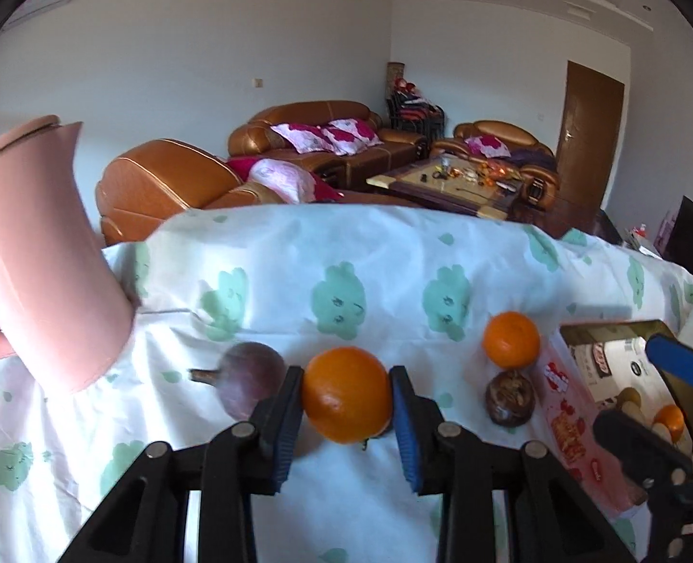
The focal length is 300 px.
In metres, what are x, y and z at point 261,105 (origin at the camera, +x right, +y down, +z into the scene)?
(-0.782, -1.649, 2.307)

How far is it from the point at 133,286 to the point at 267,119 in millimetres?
2465

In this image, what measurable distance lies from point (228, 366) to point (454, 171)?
2032 mm

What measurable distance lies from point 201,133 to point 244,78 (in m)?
0.651

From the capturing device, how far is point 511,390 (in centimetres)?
15.9

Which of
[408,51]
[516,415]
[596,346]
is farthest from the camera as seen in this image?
[408,51]

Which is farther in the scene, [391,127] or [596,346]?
[391,127]

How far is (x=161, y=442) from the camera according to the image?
63 mm

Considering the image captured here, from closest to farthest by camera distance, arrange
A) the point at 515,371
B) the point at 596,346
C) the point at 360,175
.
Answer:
the point at 515,371 → the point at 596,346 → the point at 360,175

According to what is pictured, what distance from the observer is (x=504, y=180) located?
5.998 feet

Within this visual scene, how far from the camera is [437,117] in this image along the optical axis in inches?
137.31

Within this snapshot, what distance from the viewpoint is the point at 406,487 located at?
0.432 ft

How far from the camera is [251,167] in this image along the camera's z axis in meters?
1.220

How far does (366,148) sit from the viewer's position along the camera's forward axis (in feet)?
8.510

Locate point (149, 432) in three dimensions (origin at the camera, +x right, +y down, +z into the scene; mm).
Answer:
(-131, 97, 143)

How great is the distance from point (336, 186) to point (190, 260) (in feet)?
6.498

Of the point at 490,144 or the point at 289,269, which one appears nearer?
the point at 289,269

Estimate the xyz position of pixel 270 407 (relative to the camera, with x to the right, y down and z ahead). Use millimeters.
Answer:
(-26, 42, 89)

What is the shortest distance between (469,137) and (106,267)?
12.804 ft

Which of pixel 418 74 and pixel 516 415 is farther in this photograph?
pixel 418 74

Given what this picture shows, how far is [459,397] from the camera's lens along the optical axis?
0.178m

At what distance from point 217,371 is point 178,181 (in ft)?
3.218

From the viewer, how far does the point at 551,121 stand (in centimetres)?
282.8
